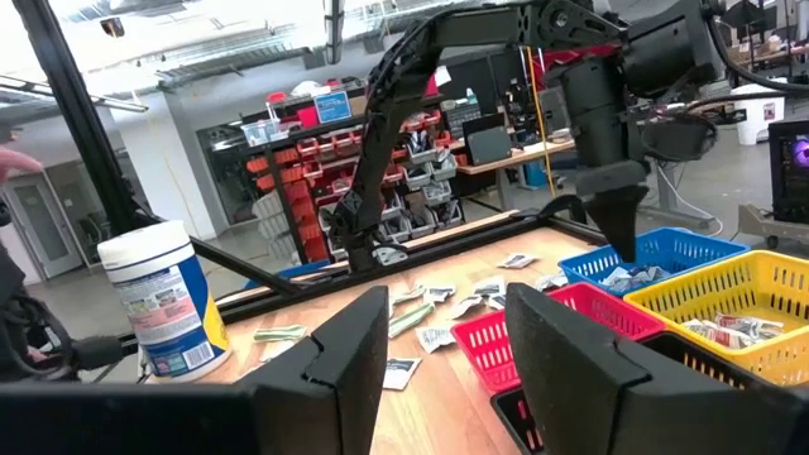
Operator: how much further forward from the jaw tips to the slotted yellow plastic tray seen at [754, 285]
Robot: 25.1 cm
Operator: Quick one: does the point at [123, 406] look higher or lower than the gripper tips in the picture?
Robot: lower
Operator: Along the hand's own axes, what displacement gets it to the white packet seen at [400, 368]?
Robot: 1.8 cm to the left, 24.8 cm down, 27.6 cm forward
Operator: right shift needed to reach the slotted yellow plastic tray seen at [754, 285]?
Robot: yes
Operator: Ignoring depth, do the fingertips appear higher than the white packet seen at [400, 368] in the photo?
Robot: yes
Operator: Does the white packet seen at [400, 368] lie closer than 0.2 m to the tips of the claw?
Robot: no
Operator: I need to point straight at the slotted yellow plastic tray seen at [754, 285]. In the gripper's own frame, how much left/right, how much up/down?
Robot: 32.4 cm to the right, 13.1 cm down
